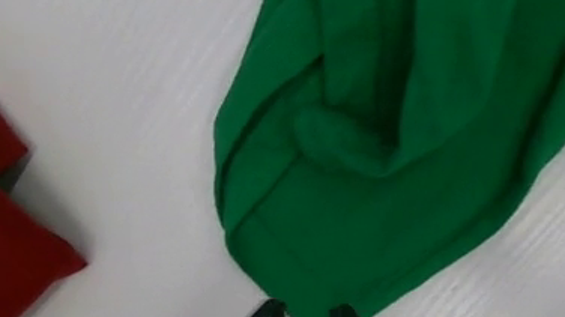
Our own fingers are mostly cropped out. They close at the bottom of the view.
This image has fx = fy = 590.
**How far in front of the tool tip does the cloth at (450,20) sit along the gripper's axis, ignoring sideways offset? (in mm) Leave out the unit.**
75

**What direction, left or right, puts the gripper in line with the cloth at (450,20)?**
right

